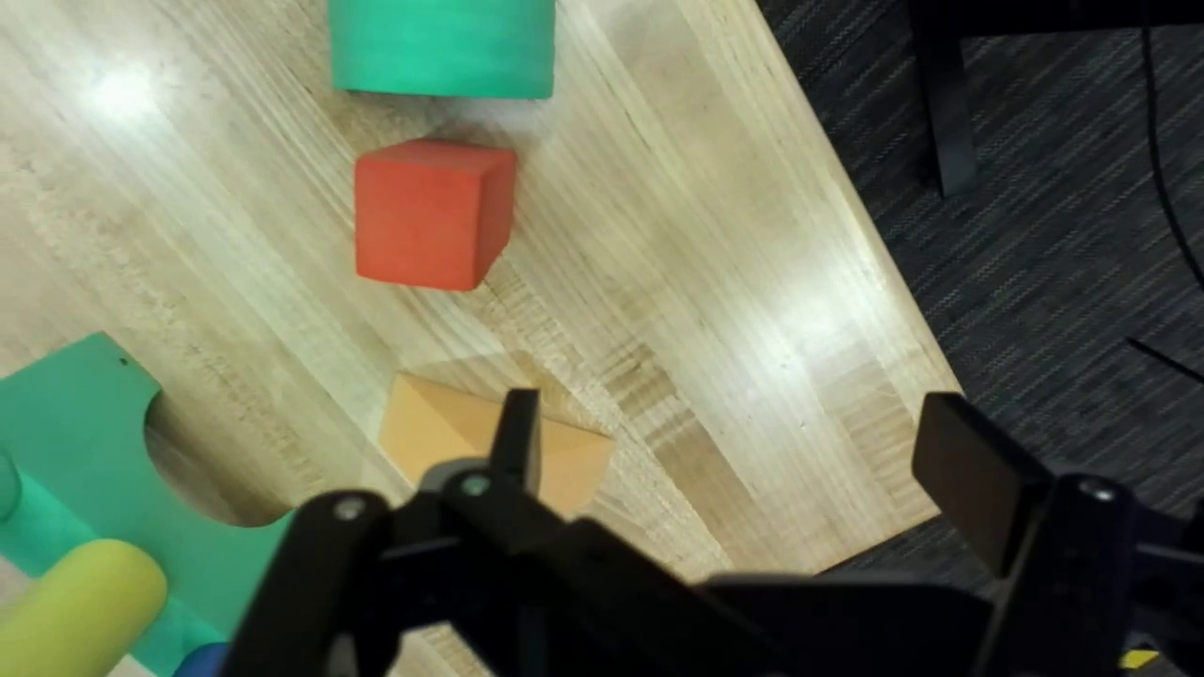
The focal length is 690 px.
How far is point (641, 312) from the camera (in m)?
0.29
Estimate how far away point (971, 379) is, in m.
1.43
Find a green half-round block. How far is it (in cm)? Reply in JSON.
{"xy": [436, 48], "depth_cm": 22.3}
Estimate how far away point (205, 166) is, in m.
0.28
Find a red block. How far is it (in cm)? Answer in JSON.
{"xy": [433, 184], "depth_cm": 20.0}
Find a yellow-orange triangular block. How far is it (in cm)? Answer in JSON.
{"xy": [440, 421], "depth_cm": 29.2}
